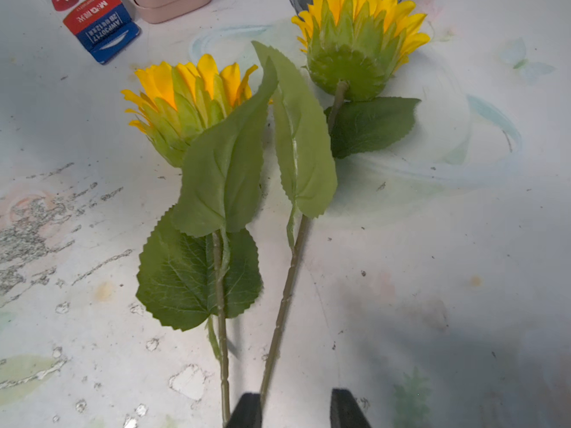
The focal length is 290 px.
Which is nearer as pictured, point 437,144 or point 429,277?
point 429,277

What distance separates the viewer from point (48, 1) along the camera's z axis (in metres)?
0.273

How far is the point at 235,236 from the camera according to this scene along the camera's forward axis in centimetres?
17.9

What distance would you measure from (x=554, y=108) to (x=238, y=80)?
24.9 centimetres

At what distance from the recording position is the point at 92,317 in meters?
0.180

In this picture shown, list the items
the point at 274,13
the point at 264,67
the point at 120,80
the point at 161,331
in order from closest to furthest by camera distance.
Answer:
the point at 264,67, the point at 161,331, the point at 120,80, the point at 274,13

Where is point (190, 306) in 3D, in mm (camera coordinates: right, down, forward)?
(-56, 51, 167)

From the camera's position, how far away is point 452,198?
0.679 feet

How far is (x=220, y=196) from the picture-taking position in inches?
6.30

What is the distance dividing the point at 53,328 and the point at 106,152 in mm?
118

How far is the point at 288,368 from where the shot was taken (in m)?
0.167

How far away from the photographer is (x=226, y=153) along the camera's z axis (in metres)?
0.151

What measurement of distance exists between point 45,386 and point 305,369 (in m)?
0.154

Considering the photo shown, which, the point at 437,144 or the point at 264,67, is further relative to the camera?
the point at 437,144

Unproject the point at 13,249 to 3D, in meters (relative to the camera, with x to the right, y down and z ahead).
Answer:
(-0.183, 0.023, 0.196)

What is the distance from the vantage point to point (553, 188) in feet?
0.687

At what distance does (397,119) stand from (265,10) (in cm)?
16.0

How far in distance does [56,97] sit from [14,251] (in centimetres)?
12.0

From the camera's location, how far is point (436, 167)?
0.709 feet

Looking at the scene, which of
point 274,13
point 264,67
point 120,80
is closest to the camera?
point 264,67

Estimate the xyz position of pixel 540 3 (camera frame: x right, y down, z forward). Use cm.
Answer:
(23.3, -17.8, 27.8)

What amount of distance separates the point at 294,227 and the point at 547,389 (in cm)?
17.5

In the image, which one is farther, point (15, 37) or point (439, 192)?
point (15, 37)
